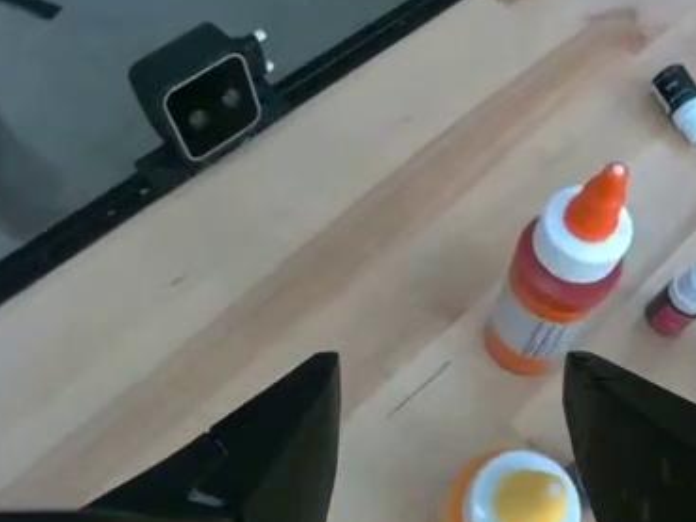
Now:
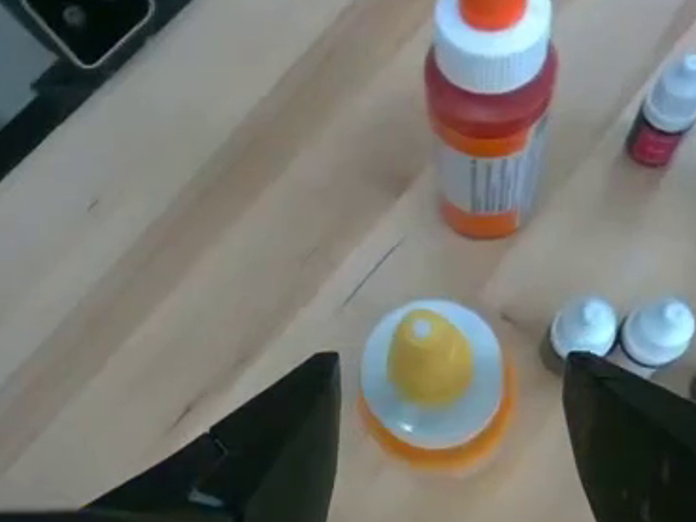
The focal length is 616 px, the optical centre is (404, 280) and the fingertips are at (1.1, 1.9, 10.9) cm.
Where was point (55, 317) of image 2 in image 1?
[127, 381]
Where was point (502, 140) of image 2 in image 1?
[568, 314]
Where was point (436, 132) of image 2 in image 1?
[512, 291]
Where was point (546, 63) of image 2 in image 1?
[615, 268]
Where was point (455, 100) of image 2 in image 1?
[539, 276]
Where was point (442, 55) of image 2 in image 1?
[539, 242]
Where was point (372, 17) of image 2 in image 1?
[441, 160]
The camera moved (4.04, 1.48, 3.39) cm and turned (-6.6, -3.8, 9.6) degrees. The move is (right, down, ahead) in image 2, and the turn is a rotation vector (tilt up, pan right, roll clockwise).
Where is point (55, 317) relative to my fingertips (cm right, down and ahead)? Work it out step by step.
Match in image 1: (127, 381)
Lens distortion: small
Corrected for the turn = (127, 381) rotated by (6.6, 3.8, -9.6) degrees = (192, 347)
Parallax in x = 192 − 55 = 137 px
Pixels from centre = 192 − 404 = -212 px
Depth = (focal length × move right − pixels from centre × move ahead) ÷ parallax = (616 × 4.04 − (-212) × 3.39) ÷ 137 = (2488.64 − (-718.68)) ÷ 137 = 3207.32 ÷ 137 = 23.4 cm
Right of the camera = (x − centre x) × depth ÷ focal length = (55 − 404) × 23.4 ÷ 616 = -13.3 cm
Down from the camera = (y − centre y) × depth ÷ focal length = (317 − 280) × 23.4 ÷ 616 = 1.4 cm
From the fingertips = (right, down, depth) − fingertips = (-13.3, 1.4, 23.4) − (1.1, 1.9, 10.9) = (-14.4, -0.5, 12.5) cm
Is that point where the fingertips would close? no
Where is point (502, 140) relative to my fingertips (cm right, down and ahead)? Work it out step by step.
Match in image 1: (568, 314)
Lens distortion: small
Corrected for the turn = (568, 314) rotated by (6.6, 3.8, -9.6) degrees = (610, 211)
Parallax in x = 610 − 502 = 108 px
Pixels from centre = 610 − 404 = 206 px
Depth = (focal length × move right − pixels from centre × move ahead) ÷ parallax = (616 × 4.04 − 206 × 3.39) ÷ 108 = (2488.64 − 698.34) ÷ 108 = 1790.3 ÷ 108 = 16.6 cm
Right of the camera = (x − centre x) × depth ÷ focal length = (502 − 404) × 16.6 ÷ 616 = 2.6 cm
Down from the camera = (y − centre y) × depth ÷ focal length = (140 − 280) × 16.6 ÷ 616 = -3.8 cm
From the fingertips = (right, down, depth) − fingertips = (2.6, -3.8, 16.6) − (1.1, 1.9, 10.9) = (1.5, -5.7, 5.7) cm
Is that point where the fingertips would close? no
